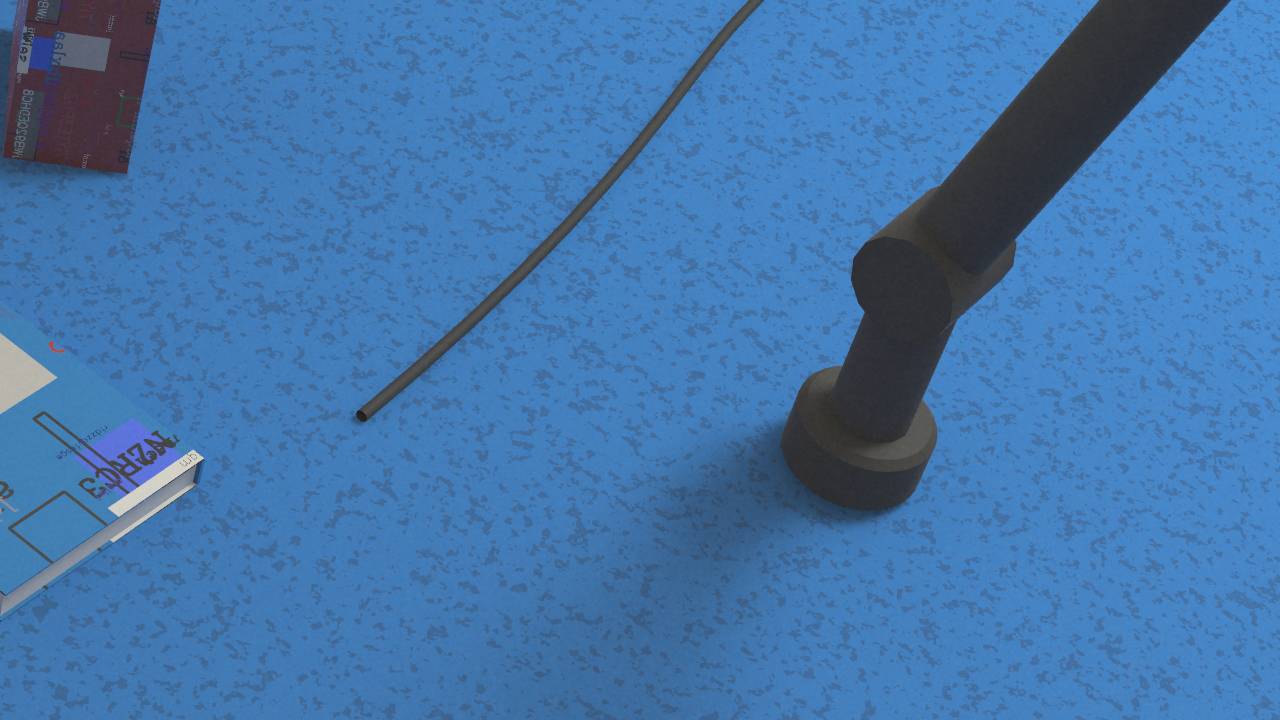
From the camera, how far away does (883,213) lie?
5.792 feet

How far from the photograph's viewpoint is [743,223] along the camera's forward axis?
1.731m

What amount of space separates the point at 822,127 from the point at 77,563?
533 millimetres

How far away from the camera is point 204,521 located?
58.71 inches

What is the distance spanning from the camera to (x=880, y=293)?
1.522m

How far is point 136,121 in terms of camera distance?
161.5 centimetres

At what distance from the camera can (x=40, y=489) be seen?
4.778ft

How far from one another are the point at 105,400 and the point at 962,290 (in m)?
0.386

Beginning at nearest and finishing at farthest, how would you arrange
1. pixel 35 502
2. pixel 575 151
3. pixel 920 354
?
pixel 35 502 → pixel 920 354 → pixel 575 151

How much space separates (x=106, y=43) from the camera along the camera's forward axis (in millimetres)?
1580

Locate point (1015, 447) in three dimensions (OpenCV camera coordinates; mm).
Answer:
(185, 43, 1661)

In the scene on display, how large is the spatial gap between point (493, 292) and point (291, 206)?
110 millimetres

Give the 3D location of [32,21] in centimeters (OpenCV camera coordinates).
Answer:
(-28.3, -15.7, 156.8)

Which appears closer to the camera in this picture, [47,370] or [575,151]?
[47,370]

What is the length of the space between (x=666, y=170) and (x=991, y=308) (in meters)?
0.182

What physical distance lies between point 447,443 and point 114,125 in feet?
0.749

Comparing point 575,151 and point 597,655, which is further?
point 575,151

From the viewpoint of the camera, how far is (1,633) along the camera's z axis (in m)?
1.417

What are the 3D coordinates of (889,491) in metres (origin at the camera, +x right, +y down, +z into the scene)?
(0.118, 0.062, 1.591)

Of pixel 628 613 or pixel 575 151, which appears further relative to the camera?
pixel 575 151

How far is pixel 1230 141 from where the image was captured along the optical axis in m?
1.889

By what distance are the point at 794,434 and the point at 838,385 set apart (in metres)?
0.033

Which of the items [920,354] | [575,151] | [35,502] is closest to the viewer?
[35,502]
